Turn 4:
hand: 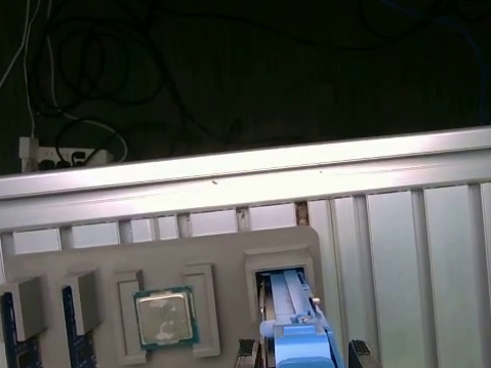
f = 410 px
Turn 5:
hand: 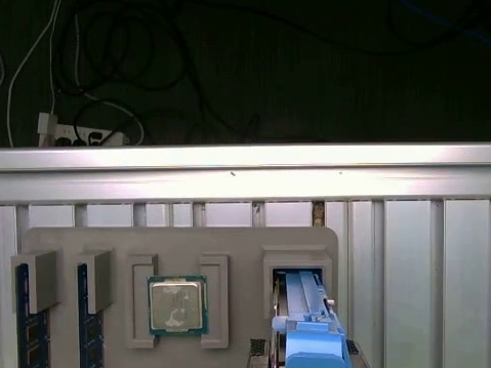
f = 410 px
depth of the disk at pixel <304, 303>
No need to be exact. 17 centimeters.
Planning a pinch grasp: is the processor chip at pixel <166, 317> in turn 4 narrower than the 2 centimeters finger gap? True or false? False.
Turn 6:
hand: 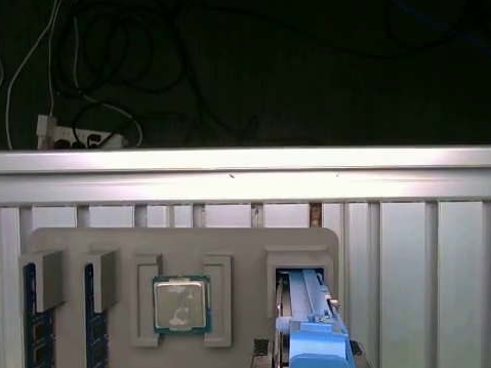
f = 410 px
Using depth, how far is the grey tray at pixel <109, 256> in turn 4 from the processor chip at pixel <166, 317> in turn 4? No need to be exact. 5 centimeters.
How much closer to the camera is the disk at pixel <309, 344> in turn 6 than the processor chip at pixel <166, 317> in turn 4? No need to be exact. 13 centimeters.
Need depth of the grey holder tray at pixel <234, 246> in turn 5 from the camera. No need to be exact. 26 centimeters.
